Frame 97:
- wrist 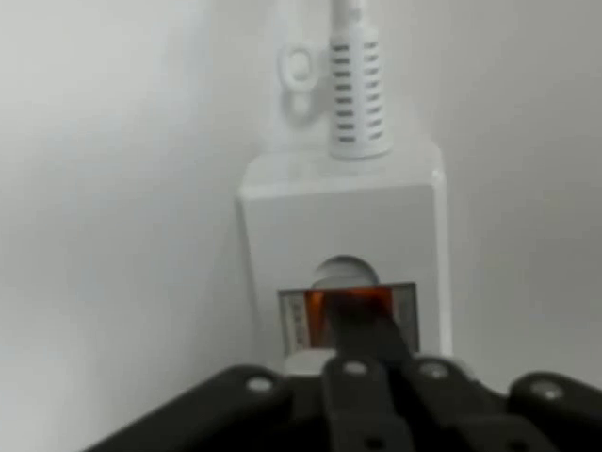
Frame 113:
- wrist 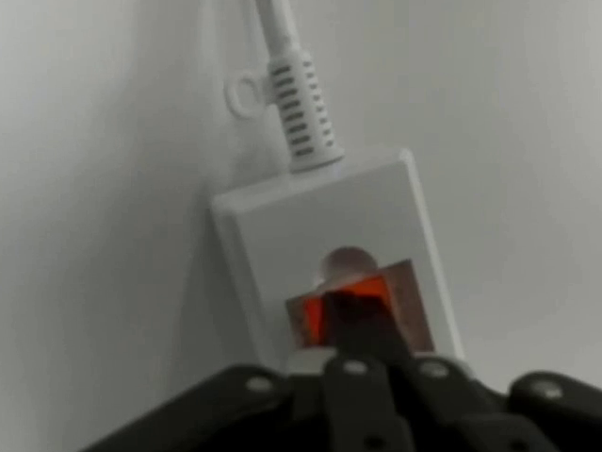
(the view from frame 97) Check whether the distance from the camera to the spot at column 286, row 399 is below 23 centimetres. Yes
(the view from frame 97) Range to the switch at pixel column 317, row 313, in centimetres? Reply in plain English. Roughly 16.8 centimetres from the viewpoint.
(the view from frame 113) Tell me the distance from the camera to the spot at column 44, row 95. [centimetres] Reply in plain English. Roughly 18.4 centimetres from the viewpoint.
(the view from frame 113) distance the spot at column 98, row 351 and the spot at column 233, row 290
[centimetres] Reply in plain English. Close to 4.3 centimetres.
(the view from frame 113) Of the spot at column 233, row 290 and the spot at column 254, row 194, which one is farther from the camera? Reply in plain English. The spot at column 233, row 290 is the more distant one.
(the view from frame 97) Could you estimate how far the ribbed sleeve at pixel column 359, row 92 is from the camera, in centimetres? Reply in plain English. Its depth is about 16.6 centimetres.
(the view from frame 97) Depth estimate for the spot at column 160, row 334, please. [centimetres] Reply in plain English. Looks like 22.1 centimetres.
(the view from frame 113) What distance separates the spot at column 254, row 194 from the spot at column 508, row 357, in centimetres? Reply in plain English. They're about 10.2 centimetres apart.
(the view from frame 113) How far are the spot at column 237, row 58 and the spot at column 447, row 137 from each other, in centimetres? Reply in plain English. Looks like 6.6 centimetres.
